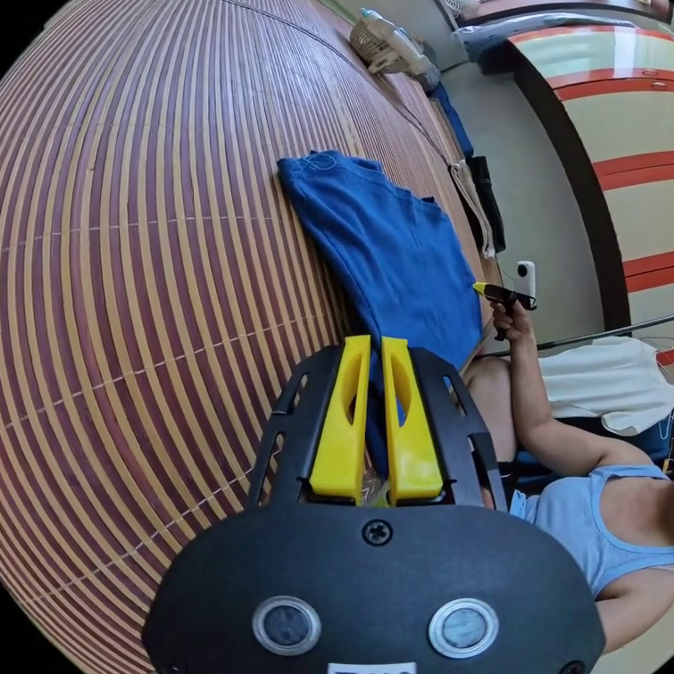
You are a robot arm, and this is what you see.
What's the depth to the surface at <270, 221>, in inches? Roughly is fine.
Approx. 9 inches
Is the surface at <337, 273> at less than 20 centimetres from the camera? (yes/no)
No
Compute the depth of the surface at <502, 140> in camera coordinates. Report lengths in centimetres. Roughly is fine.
Approx. 141 centimetres
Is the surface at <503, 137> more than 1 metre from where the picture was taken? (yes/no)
Yes
